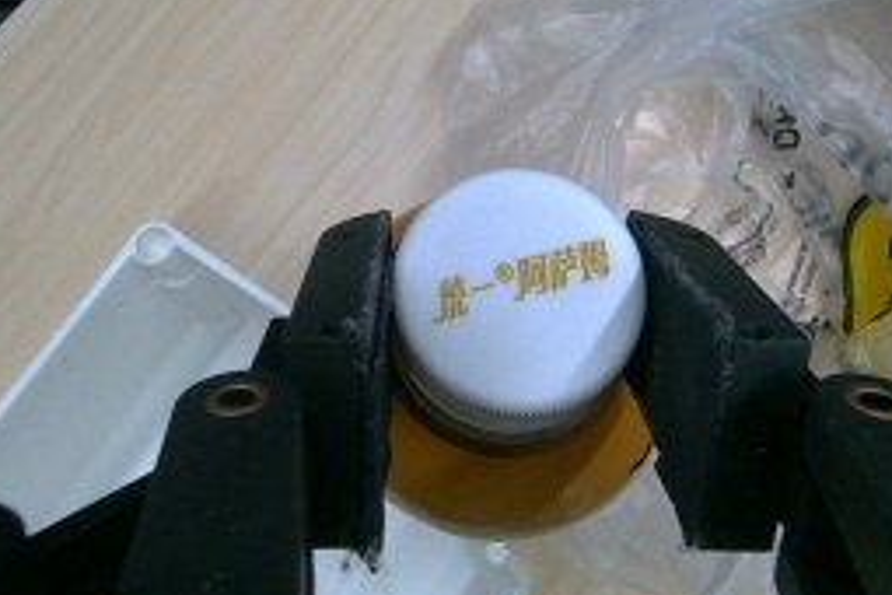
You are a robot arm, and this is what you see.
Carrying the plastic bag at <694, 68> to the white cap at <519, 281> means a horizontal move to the left in the frame.
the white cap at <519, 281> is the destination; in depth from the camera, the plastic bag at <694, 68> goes closer
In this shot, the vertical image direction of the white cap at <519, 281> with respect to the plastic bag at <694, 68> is down.
